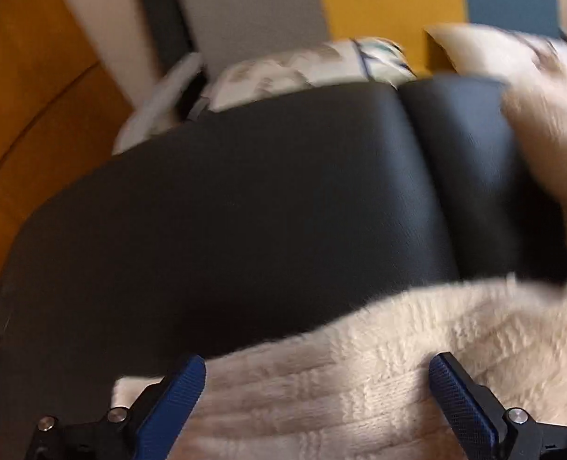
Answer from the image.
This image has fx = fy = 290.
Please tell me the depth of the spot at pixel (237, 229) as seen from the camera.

Maybe 205 mm.

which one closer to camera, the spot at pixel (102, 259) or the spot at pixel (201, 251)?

That's the spot at pixel (201, 251).

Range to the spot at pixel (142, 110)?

Roughly 553 mm from the viewpoint.

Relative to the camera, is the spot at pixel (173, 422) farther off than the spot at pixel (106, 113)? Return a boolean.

False

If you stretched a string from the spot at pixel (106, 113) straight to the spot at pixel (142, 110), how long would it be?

Estimated: 716 mm.

